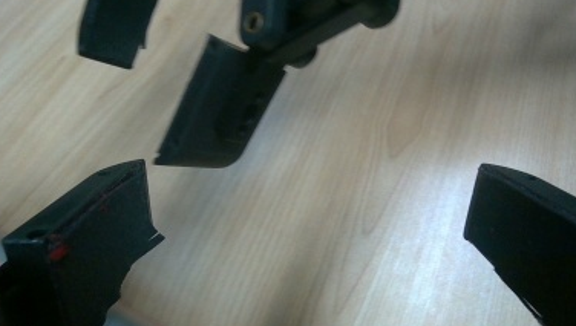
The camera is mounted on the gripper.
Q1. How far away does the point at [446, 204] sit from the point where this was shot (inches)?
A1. 8.6

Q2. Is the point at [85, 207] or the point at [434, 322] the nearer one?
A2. point at [85, 207]

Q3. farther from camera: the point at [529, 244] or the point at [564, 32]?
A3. point at [564, 32]

